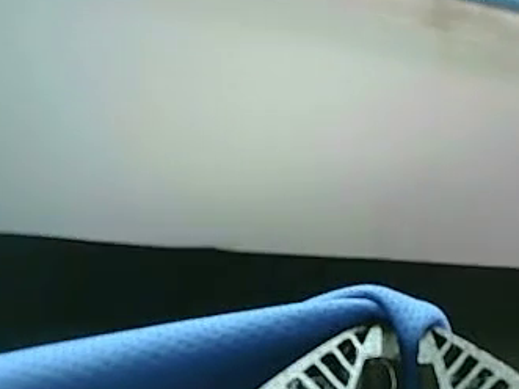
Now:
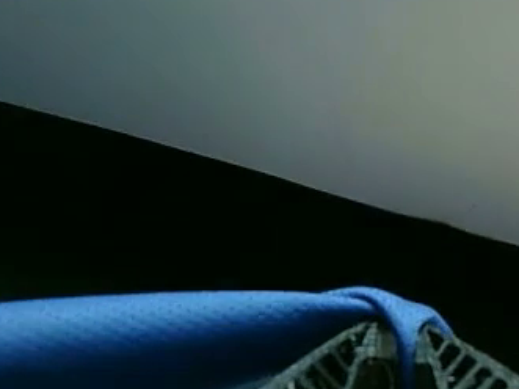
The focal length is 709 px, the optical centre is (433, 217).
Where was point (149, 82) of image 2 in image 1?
out of view
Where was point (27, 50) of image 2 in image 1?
out of view
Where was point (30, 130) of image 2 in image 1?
out of view
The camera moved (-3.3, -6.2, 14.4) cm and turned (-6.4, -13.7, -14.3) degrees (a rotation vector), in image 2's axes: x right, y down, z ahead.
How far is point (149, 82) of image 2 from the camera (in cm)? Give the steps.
Same point in image 1: out of view, so can't triangulate
Estimated depth ≈ 40.2 cm
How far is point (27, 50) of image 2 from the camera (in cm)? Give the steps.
Same point in image 1: out of view, so can't triangulate
Estimated depth ≈ 39.4 cm
